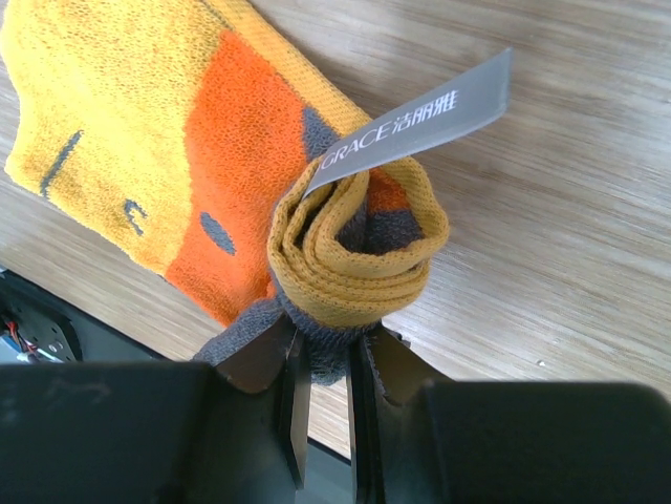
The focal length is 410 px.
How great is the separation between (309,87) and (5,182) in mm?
229

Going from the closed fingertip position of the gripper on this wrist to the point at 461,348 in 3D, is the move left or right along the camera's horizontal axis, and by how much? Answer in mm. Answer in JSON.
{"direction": "right", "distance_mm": 52}

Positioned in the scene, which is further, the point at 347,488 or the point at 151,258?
the point at 347,488

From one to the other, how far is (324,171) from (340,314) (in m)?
0.037

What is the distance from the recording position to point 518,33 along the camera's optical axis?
3.74 inches

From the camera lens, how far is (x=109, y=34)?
0.440 ft

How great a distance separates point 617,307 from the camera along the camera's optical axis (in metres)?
0.123

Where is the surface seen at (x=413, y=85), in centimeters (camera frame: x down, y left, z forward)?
(-4.5, -2.1, 11.2)

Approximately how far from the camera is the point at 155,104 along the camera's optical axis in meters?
0.142

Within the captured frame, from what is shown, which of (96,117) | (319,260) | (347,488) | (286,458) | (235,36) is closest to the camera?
(286,458)

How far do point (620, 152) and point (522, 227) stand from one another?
0.102 ft

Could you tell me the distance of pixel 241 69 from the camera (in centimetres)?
12.4

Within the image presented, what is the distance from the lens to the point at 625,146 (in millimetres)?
99

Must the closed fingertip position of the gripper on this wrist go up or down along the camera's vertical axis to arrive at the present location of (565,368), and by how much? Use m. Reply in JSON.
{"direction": "down", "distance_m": 0.023}

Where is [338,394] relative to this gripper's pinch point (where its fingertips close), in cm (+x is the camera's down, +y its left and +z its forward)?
(5.8, -0.3, 6.9)

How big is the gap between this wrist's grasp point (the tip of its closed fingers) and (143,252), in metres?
0.102

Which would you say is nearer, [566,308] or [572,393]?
[572,393]

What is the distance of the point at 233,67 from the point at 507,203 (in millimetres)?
92

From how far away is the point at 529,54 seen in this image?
0.316 ft

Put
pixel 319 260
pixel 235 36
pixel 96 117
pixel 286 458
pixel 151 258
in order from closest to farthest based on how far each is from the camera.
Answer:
pixel 286 458 → pixel 319 260 → pixel 235 36 → pixel 96 117 → pixel 151 258

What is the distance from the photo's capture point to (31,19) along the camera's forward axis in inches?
5.60

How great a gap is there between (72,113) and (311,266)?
133 millimetres

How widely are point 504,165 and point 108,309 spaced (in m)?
0.277

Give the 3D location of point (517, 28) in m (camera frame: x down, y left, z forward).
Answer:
(-0.052, -0.042, 0.095)

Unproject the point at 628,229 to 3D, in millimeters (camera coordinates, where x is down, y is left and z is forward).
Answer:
(-6, -78, 109)

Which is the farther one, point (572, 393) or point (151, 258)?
point (151, 258)

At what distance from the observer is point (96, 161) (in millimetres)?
176
